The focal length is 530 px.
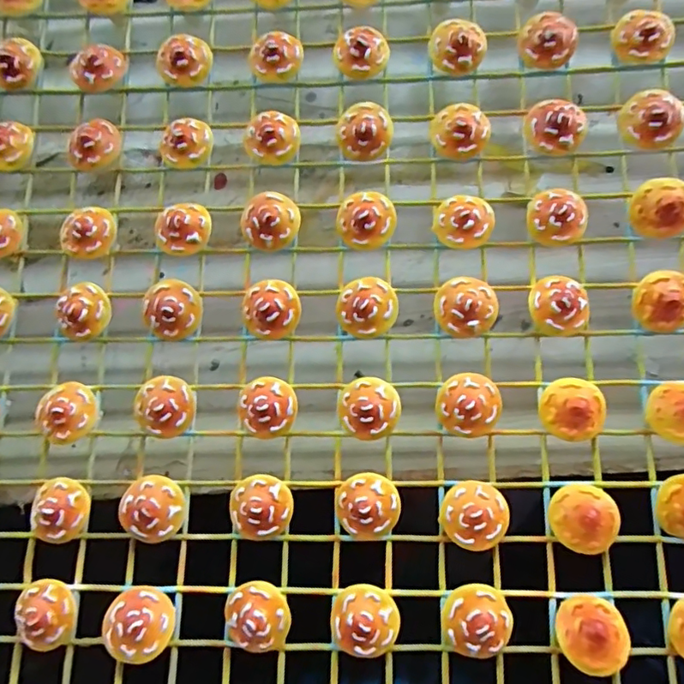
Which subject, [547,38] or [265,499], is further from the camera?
[547,38]

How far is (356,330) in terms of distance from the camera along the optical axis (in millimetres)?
176

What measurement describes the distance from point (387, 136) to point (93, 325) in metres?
0.119

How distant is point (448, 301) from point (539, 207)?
0.044 m

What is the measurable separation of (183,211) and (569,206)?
0.129 meters

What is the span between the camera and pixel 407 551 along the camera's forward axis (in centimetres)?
16.4

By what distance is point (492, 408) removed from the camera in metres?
0.165

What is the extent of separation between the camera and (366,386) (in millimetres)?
169

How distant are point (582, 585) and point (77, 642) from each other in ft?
0.510

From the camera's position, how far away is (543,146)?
0.595ft

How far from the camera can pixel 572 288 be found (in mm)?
171

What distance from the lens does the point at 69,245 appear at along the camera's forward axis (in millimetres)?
182

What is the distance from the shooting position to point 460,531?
15.8 cm

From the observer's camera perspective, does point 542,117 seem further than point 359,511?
Yes

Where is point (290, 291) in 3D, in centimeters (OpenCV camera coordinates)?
(-1.7, -1.7, 17.5)

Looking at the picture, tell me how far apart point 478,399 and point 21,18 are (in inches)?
8.59

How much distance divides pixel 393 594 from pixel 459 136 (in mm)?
150

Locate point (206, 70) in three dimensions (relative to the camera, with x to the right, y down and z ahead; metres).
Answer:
(-0.050, -0.100, 0.194)

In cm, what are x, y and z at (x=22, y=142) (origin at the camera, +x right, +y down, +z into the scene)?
(-11.5, -7.2, 19.0)

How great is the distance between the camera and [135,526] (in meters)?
0.164

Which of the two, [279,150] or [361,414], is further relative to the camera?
[279,150]
